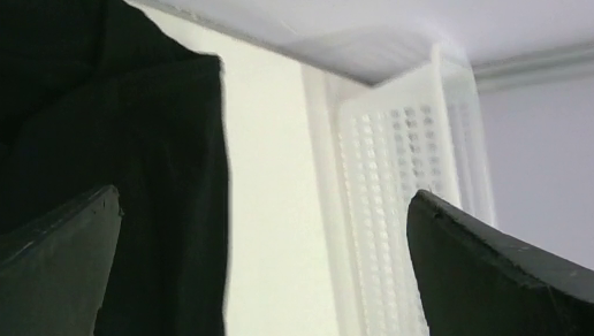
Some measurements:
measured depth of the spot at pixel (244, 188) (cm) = 31
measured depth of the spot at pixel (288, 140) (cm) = 37
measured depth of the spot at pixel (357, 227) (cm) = 47
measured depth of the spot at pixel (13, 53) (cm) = 17
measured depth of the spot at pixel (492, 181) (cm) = 66
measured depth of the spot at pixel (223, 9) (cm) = 30
